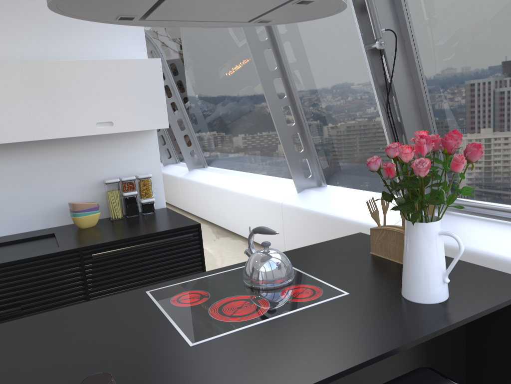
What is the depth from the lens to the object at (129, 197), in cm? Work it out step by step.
Edges: (107, 200), (153, 193)
Physical size across the line of sight ≈ 36.7 cm
Size in pixels = √((153 − 107)² + (200 − 193)²) = 47 px
Focal length ≈ 440 px
Distance = focal length × physical size ÷ size in pixels = 440 × 36.7 ÷ 47 = 343.6 cm
